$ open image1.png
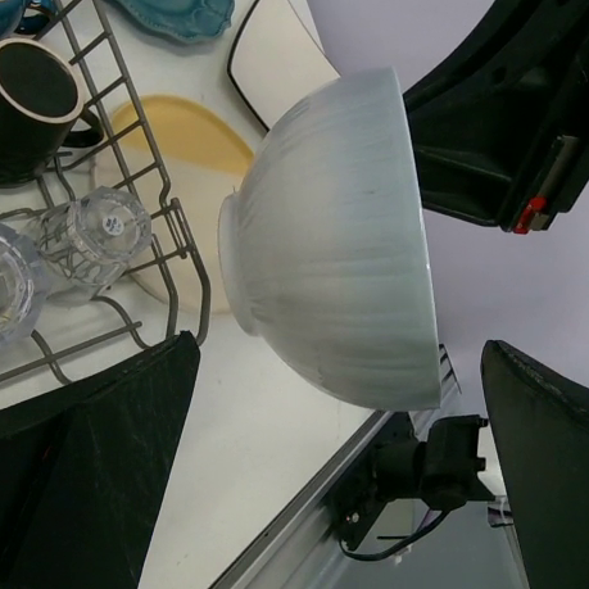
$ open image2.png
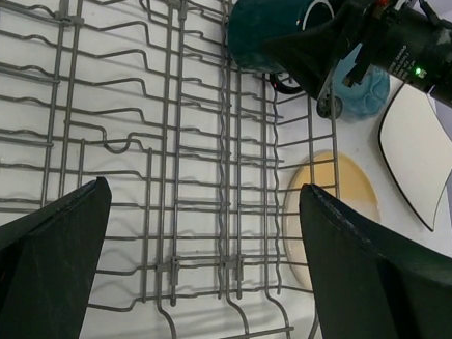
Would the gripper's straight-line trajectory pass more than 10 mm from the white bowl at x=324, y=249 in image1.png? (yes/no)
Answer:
Yes.
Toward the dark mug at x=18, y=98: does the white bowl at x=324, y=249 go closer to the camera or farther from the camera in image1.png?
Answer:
Farther.
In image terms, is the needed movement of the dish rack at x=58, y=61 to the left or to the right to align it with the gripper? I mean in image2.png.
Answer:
Right.
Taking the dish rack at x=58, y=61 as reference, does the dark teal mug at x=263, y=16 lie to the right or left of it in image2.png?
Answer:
Right.
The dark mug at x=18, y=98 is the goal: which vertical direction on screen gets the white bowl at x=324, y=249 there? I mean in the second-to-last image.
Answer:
Up.
